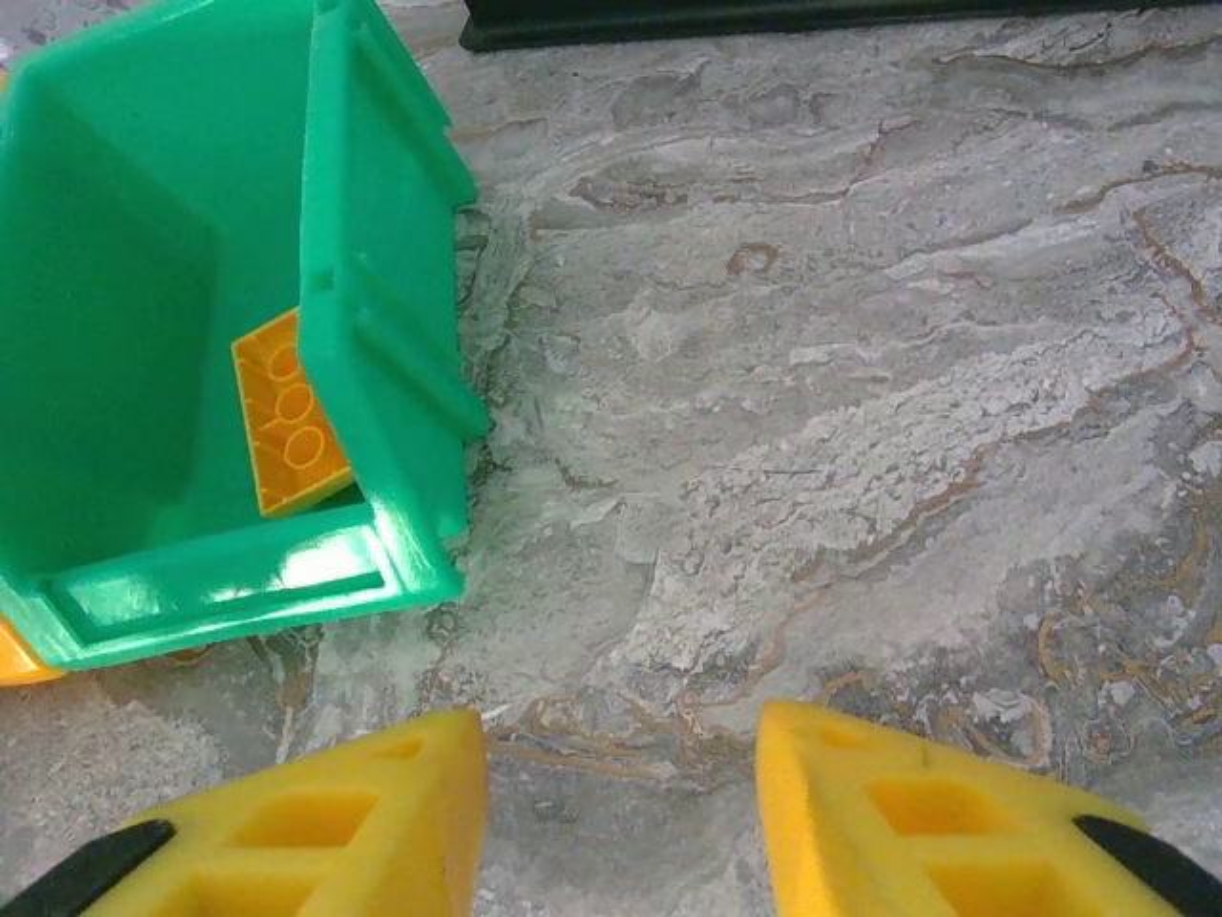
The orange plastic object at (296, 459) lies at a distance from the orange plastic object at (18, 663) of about 9.1 centimetres.
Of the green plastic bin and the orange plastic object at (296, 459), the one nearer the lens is the orange plastic object.
